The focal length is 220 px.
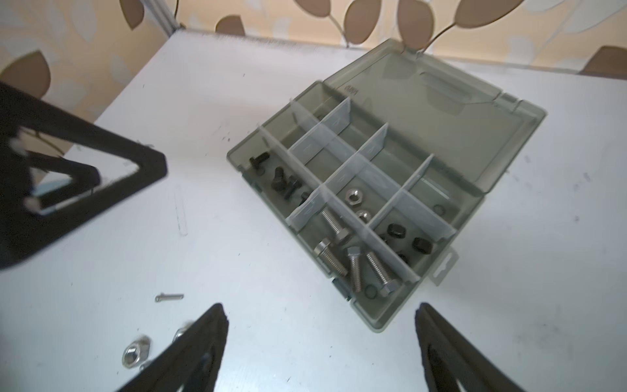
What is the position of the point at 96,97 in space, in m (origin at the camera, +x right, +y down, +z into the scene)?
(-0.536, -0.205, 0.522)

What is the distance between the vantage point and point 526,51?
1.330ft

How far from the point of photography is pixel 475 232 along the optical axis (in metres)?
0.289

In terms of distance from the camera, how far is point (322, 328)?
263 millimetres

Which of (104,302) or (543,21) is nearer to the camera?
(104,302)

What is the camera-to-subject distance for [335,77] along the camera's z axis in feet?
1.301

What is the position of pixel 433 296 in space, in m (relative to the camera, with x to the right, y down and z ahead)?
(0.135, 0.120, 0.264)

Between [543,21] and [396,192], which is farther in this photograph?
[543,21]

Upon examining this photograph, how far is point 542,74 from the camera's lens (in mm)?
386

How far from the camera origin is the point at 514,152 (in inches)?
12.08

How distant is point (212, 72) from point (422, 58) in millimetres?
450

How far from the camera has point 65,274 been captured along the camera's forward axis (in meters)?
0.329

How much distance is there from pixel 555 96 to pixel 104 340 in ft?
2.467

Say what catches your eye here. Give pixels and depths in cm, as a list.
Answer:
- organiser box [400,149]: 33.2 cm

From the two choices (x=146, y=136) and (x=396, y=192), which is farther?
(x=146, y=136)

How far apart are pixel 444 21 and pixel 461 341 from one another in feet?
1.695

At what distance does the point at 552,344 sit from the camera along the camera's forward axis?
0.233 m

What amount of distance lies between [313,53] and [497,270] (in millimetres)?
492
